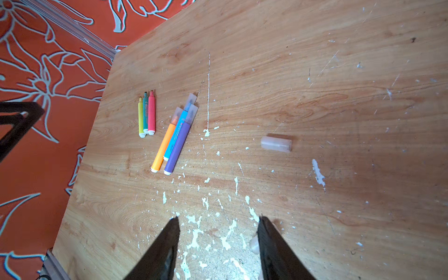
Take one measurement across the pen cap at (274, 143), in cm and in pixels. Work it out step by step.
True size ≈ 3.7 cm
Edge pixels: (261, 141), (291, 146)
Apparent size = √((291 - 261)² + (146 - 141)²) = 30 px
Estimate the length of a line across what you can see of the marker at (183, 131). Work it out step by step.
True size ≈ 13.3 cm
Edge pixels: (166, 174), (194, 105)
Apparent size = √((194 - 166)² + (174 - 105)²) = 74 px
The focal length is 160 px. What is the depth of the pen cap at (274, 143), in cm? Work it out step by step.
Distance = focal length · true size / apparent size = 160 · 3.7 / 30 = 19.7 cm
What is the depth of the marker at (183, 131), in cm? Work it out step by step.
Distance = focal length · true size / apparent size = 160 · 13.3 / 74 = 28.8 cm
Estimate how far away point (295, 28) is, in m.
0.242
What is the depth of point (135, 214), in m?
0.328
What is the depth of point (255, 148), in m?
0.225
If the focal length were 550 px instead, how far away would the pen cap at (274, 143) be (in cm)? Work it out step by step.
Distance = focal length · true size / apparent size = 550 · 3.7 / 30 = 67.8 cm
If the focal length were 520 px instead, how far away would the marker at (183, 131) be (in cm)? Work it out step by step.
Distance = focal length · true size / apparent size = 520 · 13.3 / 74 = 93.5 cm
